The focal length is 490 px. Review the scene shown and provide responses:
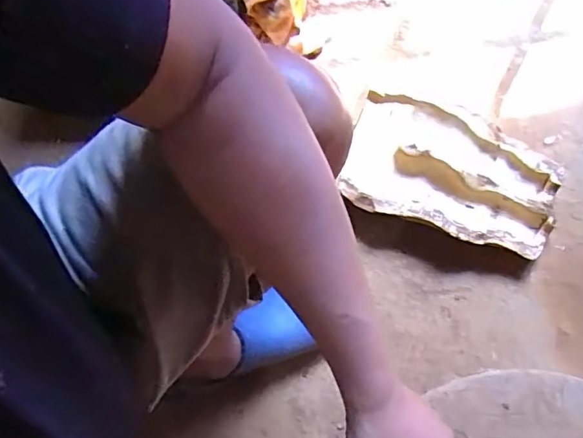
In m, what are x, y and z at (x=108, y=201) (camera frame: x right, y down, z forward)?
(-0.130, -0.010, 0.412)

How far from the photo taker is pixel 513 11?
0.884 meters

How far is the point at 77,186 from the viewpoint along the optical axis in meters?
0.428

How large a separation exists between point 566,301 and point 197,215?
0.588m

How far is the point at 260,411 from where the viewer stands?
2.406 feet

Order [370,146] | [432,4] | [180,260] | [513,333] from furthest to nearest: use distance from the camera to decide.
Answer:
[432,4]
[370,146]
[513,333]
[180,260]

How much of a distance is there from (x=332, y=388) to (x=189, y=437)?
0.699ft

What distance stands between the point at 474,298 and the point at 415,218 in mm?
160

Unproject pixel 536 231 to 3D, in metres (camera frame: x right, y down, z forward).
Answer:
(0.391, 0.019, 0.728)

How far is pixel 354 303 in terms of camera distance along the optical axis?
1.087 ft

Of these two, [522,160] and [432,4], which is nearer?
[522,160]

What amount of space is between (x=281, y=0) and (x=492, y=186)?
44.2cm

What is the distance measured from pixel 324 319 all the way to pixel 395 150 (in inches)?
19.58

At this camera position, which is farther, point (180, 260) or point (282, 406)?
point (282, 406)

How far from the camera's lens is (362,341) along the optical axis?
13.17 inches

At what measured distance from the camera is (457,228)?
715 millimetres

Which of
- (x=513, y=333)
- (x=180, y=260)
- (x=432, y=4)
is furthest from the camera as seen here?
(x=432, y=4)

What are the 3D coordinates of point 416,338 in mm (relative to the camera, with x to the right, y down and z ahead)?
(194, 186, 729)

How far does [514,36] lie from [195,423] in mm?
841

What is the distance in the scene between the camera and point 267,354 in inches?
28.44

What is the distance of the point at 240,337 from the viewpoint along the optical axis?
0.680 meters

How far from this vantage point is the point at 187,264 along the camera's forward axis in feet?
1.373
